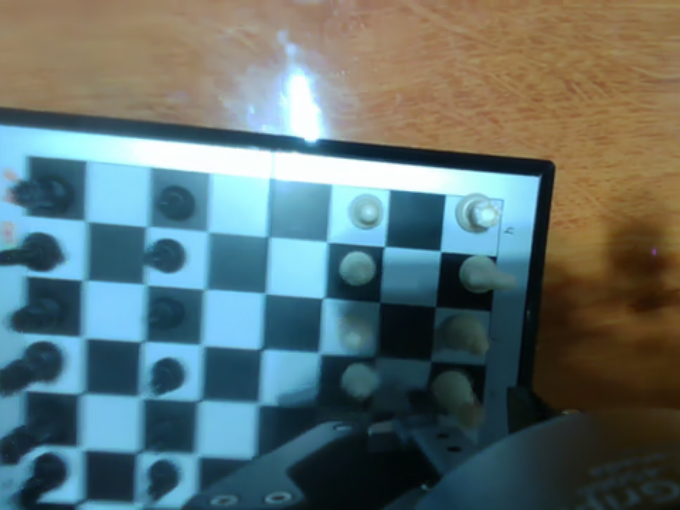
- depth reading for the board at pixel (537, 269) (cm): 25
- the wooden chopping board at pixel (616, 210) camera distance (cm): Not in this picture
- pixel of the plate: Not found
